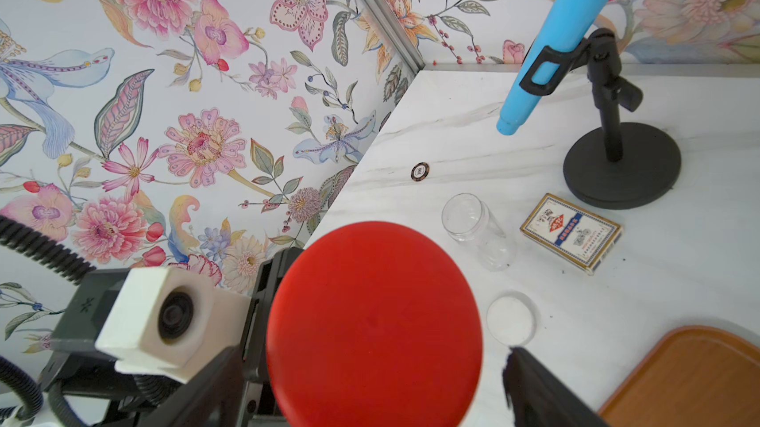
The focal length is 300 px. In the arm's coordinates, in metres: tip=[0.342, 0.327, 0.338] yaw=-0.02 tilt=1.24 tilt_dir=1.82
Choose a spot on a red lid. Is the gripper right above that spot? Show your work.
Red lid: pixel (373, 344)
Going straight down, the gripper lands at: (375, 369)
Offset right in the picture ≈ 0.010 m
Offset up in the picture ≈ 0.003 m
Picture right, in the arm's axes = (cos(yaw), sin(yaw)) = (cos(-0.02), sin(-0.02)) = (1.000, -0.020)
Picture up, in the arm's axes = (-sin(yaw), cos(yaw)) = (0.020, 1.000)
Move = offset right × picture right + offset up × picture up = 0.010 × (1.000, -0.020) + 0.003 × (0.020, 1.000) = (0.010, 0.003) m
Goal = tip + move = (0.342, 0.327) + (0.010, 0.003) = (0.352, 0.330) m
Distance to move = √(0.010² + 0.003²) = 0.010 m
Lined up (within 0.02 m)? 0.010 < 0.02, so yes
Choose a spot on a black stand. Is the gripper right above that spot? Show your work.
Black stand: pixel (621, 165)
Going straight down, the gripper lands at: (375, 369)
Offset right in the picture ≈ 0.147 m
Offset up in the picture ≈ 0.239 m
Picture right, in the arm's axes = (cos(yaw), sin(yaw)) = (cos(-0.02), sin(-0.02)) = (1.000, -0.020)
Picture up, in the arm's axes = (-sin(yaw), cos(yaw)) = (0.020, 1.000)
Move = offset right × picture right + offset up × picture up = 0.147 × (1.000, -0.020) + 0.239 × (0.020, 1.000) = (0.152, 0.236) m
Goal = tip + move = (0.342, 0.327) + (0.152, 0.236) = (0.494, 0.563) m
Distance to move = √(0.152² + 0.236²) = 0.281 m
Lined up (within 0.02 m)? 0.281 ≥ 0.02, so no
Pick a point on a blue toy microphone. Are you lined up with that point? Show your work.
Blue toy microphone: pixel (552, 37)
Going straight down, the gripper lands at: (375, 369)
Offset right in the picture ≈ 0.113 m
Offset up in the picture ≈ 0.239 m
Picture right, in the arm's axes = (cos(yaw), sin(yaw)) = (cos(-0.02), sin(-0.02)) = (1.000, -0.020)
Picture up, in the arm's axes = (-sin(yaw), cos(yaw)) = (0.020, 1.000)
Move = offset right × picture right + offset up × picture up = 0.113 × (1.000, -0.020) + 0.239 × (0.020, 1.000) = (0.118, 0.237) m
Goal = tip + move = (0.342, 0.327) + (0.118, 0.237) = (0.460, 0.564) m
Distance to move = √(0.118² + 0.237²) = 0.265 m
Lined up (within 0.02 m)? 0.265 ≥ 0.02, so no
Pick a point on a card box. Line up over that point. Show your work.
Card box: pixel (570, 232)
Going straight down, the gripper lands at: (375, 369)
Offset right in the picture ≈ 0.070 m
Offset up in the picture ≈ 0.181 m
Picture right, in the arm's axes = (cos(yaw), sin(yaw)) = (cos(-0.02), sin(-0.02)) = (1.000, -0.020)
Picture up, in the arm's axes = (-sin(yaw), cos(yaw)) = (0.020, 1.000)
Move = offset right × picture right + offset up × picture up = 0.070 × (1.000, -0.020) + 0.181 × (0.020, 1.000) = (0.074, 0.180) m
Goal = tip + move = (0.342, 0.327) + (0.074, 0.180) = (0.416, 0.507) m
Distance to move = √(0.074² + 0.180²) = 0.195 m
Already lined up (within 0.02 m)? 0.195 ≥ 0.02, so no
